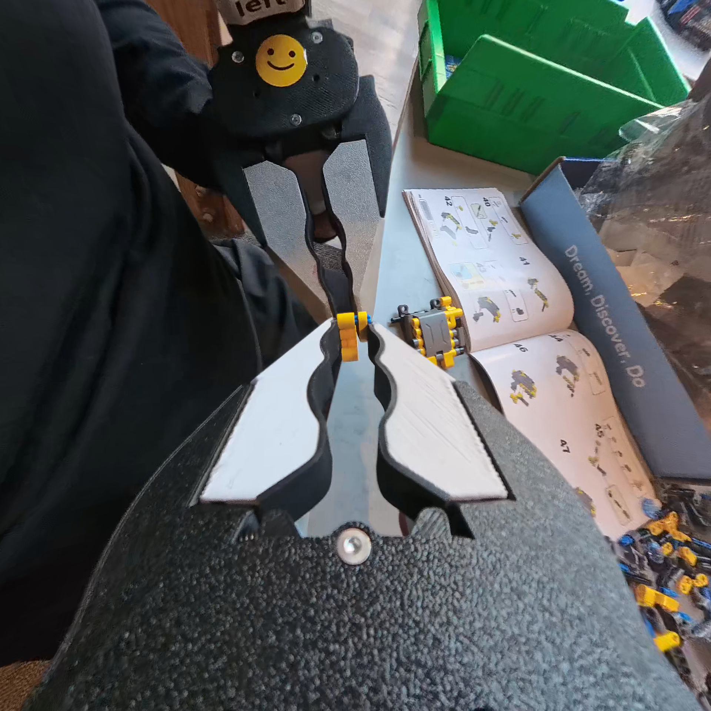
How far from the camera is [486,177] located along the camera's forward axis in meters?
0.361

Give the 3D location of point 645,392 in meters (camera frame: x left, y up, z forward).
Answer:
(-0.261, -0.034, 0.269)

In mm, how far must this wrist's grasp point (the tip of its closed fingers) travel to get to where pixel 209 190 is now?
950

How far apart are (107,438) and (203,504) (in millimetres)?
120

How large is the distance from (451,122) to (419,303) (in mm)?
220

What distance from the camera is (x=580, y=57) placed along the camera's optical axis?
419 millimetres

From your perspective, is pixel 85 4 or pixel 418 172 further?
pixel 418 172

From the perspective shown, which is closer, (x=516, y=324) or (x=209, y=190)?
(x=516, y=324)

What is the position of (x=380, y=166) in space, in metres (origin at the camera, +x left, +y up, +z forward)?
(-0.013, 0.096, 0.152)

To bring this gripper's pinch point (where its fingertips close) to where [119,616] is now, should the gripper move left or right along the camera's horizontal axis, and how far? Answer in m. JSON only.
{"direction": "left", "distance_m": 0.036}

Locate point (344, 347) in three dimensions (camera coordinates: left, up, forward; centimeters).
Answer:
(0.5, 0.4, 15.0)

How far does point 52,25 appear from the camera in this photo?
107 millimetres

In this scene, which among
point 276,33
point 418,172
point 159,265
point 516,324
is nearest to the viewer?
point 276,33

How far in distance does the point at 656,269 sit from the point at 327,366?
0.341 meters

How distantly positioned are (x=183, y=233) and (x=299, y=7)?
142mm

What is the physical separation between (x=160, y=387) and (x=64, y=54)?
0.471 feet

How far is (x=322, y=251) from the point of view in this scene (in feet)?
0.945

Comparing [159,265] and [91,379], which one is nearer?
[91,379]

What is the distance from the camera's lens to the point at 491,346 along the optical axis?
0.276 metres

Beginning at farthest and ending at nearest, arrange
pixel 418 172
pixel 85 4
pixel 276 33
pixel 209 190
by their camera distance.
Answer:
pixel 209 190, pixel 418 172, pixel 276 33, pixel 85 4

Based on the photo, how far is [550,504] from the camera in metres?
0.062

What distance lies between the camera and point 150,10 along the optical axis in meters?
0.228

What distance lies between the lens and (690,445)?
0.246m

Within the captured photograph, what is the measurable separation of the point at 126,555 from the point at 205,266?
0.218 meters

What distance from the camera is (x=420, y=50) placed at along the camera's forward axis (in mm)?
363

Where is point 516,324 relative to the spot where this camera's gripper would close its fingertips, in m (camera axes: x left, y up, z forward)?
(-0.151, 0.015, 0.127)

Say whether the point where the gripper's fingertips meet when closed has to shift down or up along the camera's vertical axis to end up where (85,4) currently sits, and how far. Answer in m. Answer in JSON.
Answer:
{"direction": "up", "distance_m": 0.130}
